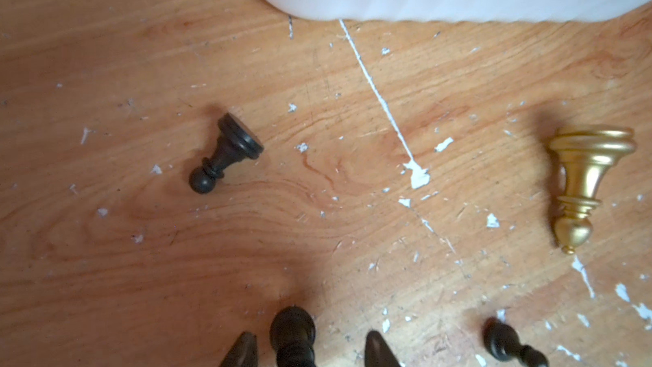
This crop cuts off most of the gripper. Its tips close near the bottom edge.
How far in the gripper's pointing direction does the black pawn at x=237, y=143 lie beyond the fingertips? 3.9 cm.
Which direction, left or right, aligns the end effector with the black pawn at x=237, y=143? Left.
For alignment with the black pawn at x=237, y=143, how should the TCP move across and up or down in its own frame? Left by 2.7 cm, up by 5.6 cm.
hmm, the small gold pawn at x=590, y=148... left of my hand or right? Right.
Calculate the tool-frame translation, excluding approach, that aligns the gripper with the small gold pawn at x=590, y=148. Right by 12.5 cm, up by 4.9 cm.
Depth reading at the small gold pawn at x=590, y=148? 12.1 cm.
